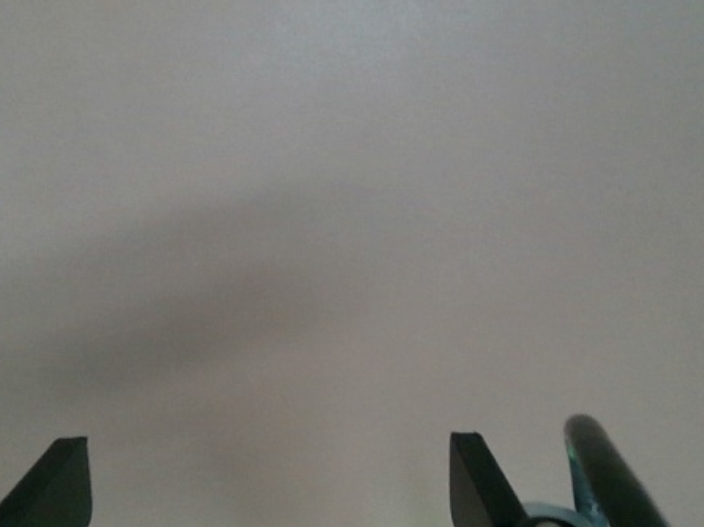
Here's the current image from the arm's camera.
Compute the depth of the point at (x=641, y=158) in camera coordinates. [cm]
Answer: 63
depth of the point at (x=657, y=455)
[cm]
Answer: 72
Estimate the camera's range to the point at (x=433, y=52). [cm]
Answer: 58
